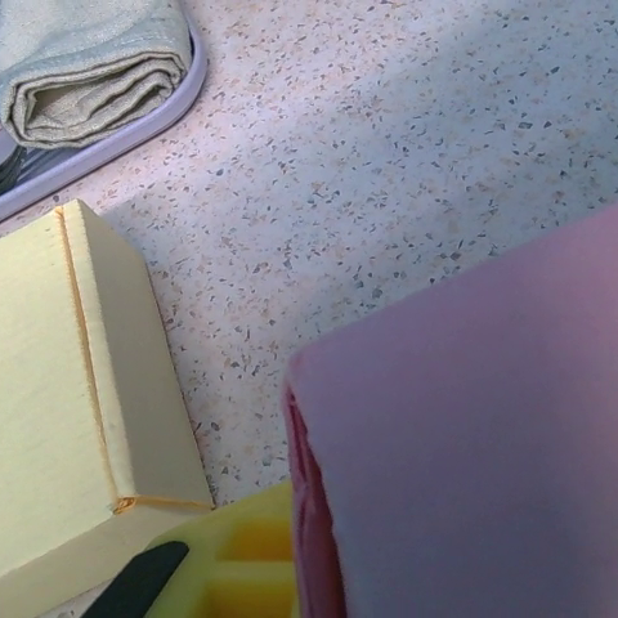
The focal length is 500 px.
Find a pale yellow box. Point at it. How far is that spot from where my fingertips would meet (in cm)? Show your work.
Where the fingertips would meet: at (371, 492), depth ≈ 9.3 cm
Pale yellow box: at (76, 464), depth ≈ 12.3 cm
Forward = object depth - fingertip depth = 12.3 - 9.3 = 3.0 cm
Right of the fingertips ≈ -7.2 cm
Down from the fingertips ≈ 0.4 cm
Distance = √(forward² + right² + down²) = √(3.0² + (-7.2)² + 0.4²) = 7.8 cm
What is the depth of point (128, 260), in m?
0.178
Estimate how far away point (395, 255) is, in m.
0.174
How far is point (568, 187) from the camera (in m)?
0.169
